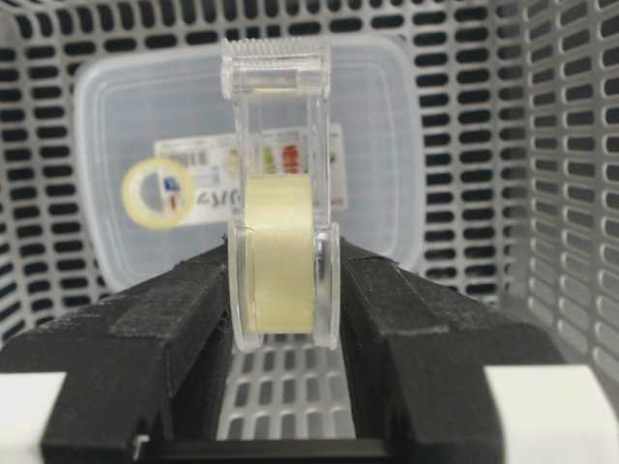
Check whether the distance from the camera to the spot at (129, 116) exceeds 18 cm. Yes or no?
Yes
What is the depth value of the spot at (481, 219)? Report lengths in cm.
46.3
How far does the camera sit from the spot at (302, 346)? Report lengths in cm.
46.0
What depth does the camera see the spot at (380, 223) at? Report lengths in cm.
38.7
